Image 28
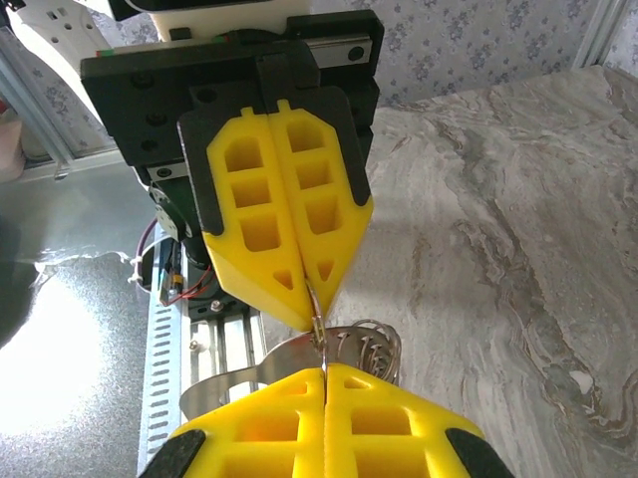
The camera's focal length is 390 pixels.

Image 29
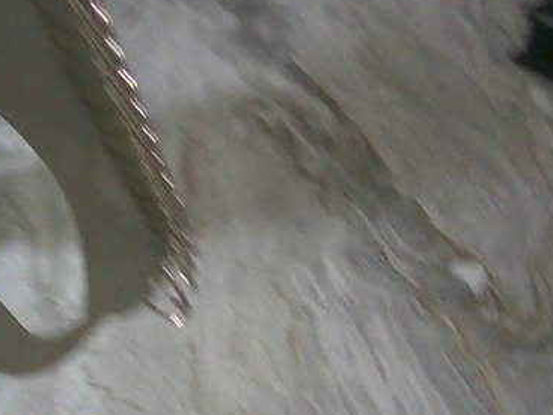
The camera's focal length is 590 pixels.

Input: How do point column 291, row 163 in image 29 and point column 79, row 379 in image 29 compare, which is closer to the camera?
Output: point column 79, row 379 in image 29
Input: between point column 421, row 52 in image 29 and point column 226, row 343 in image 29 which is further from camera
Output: point column 421, row 52 in image 29
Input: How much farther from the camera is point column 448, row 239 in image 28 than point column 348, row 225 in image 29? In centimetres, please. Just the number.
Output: 10.9
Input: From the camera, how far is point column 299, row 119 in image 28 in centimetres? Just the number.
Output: 12.0
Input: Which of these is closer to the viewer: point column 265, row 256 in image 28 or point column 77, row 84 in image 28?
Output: point column 265, row 256 in image 28
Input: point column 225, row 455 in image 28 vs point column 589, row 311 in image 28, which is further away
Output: point column 589, row 311 in image 28
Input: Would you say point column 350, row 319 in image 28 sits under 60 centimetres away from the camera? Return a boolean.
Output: true
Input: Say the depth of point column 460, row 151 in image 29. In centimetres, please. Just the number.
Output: 42.5
